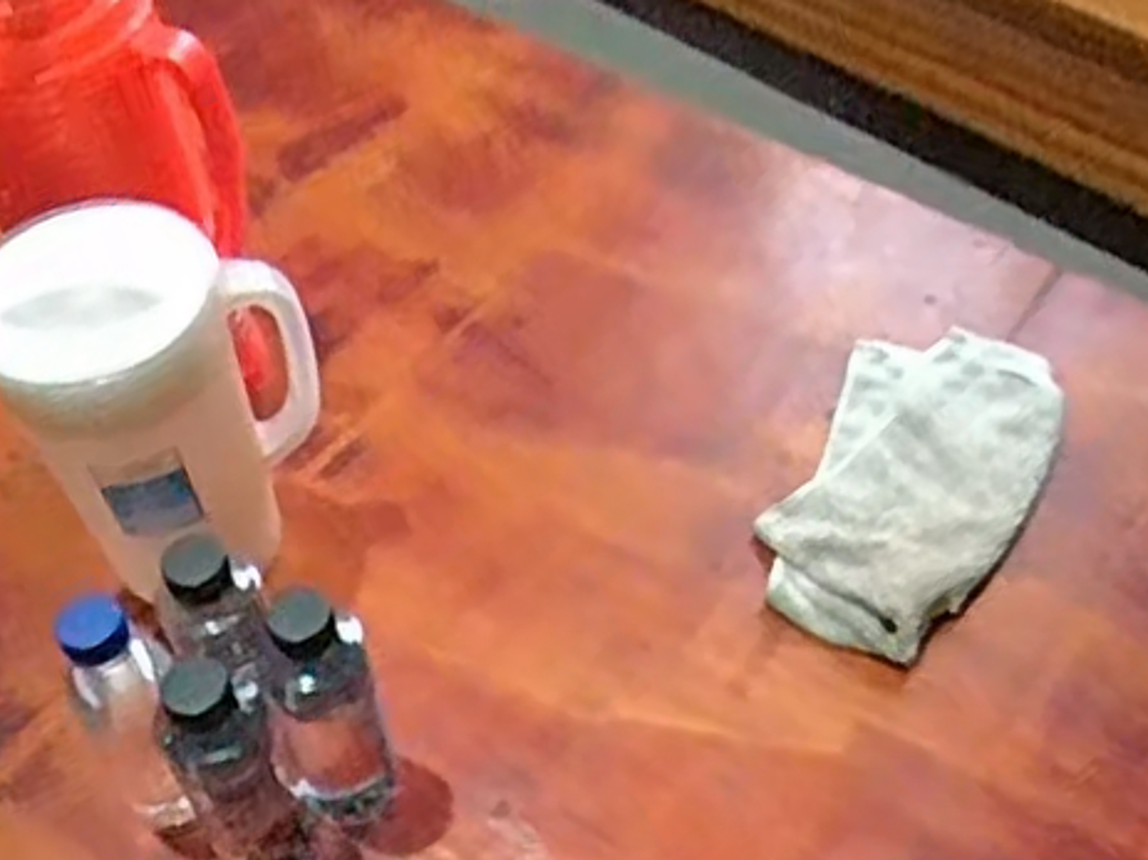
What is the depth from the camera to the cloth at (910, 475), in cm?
89.0
